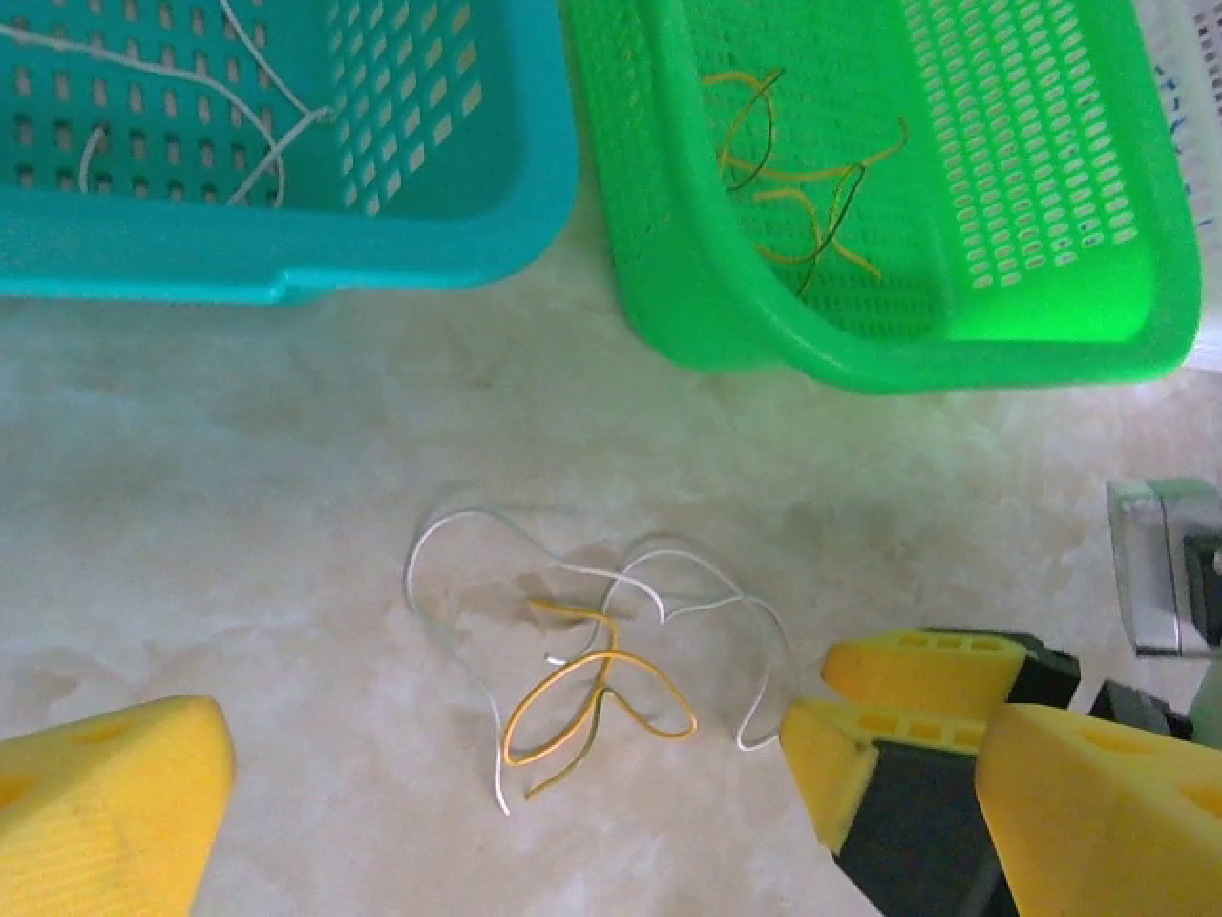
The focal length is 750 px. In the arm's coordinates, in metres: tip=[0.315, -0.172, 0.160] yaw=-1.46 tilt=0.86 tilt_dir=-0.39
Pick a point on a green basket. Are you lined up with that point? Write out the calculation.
Green basket: at (1028, 237)
Going straight down, the gripper lands at: (354, 701)
Offset right in the picture: about 0.279 m
Offset up in the picture: about 0.209 m
Picture right, in the arm's axes = (cos(yaw), sin(yaw)) = (cos(-1.46), sin(-1.46)) = (0.111, -0.994)
Picture up, in the arm's axes = (-sin(yaw), cos(yaw)) = (0.994, 0.111)
Move = offset right * picture right + offset up * picture up = 0.279 * (0.111, -0.994) + 0.209 * (0.994, 0.111) = (0.239, -0.254) m
Target = tip + move = (0.315, -0.172) + (0.239, -0.254) = (0.554, -0.426) m
Distance to move = sqrt(0.239^2 + (-0.254)^2) = 0.349 m
Lined up (within 0.02 m)? 0.349 >= 0.02, so no
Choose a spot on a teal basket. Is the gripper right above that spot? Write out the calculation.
Teal basket: at (434, 180)
Going straight down, the gripper lands at: (354, 701)
Offset right in the picture: about -0.008 m (measured in the arm's xy plane; from this camera angle, the point appears right of the landing spot)
Offset up in the picture: about 0.126 m
Picture right, in the arm's axes = (cos(yaw), sin(yaw)) = (cos(-1.46), sin(-1.46)) = (0.111, -0.994)
Picture up, in the arm's axes = (-sin(yaw), cos(yaw)) = (0.994, 0.111)
Move = offset right * picture right + offset up * picture up = -0.008 * (0.111, -0.994) + 0.126 * (0.994, 0.111) = (0.124, 0.022) m
Target = tip + move = (0.315, -0.172) + (0.124, 0.022) = (0.439, -0.150) m
Distance to move = sqrt(0.124^2 + 0.022^2) = 0.126 m
Lined up (within 0.02 m)? 0.126 >= 0.02, so no
